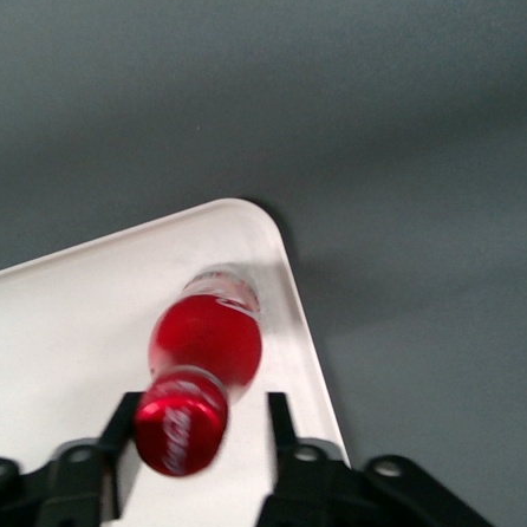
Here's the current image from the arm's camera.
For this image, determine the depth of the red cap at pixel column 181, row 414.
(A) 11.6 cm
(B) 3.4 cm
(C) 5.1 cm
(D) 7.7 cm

A

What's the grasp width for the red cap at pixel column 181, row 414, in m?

0.024 m.

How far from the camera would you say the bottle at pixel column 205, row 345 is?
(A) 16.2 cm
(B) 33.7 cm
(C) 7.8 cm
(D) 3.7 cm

A

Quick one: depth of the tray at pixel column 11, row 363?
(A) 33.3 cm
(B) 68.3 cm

A

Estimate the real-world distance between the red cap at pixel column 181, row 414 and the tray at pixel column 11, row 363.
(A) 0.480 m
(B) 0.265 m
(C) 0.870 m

B

